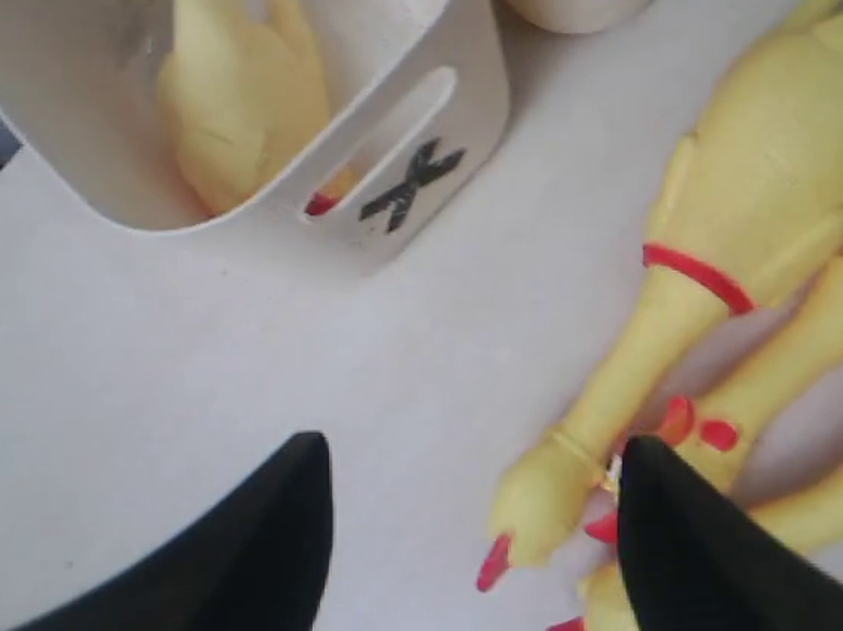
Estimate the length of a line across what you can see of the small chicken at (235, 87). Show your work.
True span ≈ 8.0 cm
Opposite edges: (158, 87), (325, 87)
Span in pixels = 325 - 158 = 167 px
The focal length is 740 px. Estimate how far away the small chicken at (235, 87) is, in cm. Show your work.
Distance from the camera = focal length × true span / span in pixels = 740 × 8.0 / 167 = 35.4 cm
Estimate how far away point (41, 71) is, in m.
0.337
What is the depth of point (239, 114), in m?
0.333
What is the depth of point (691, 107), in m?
0.367
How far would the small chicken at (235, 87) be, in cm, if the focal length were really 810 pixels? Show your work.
Distance from the camera = focal length × true span / span in pixels = 810 × 8.0 / 167 = 38.8 cm
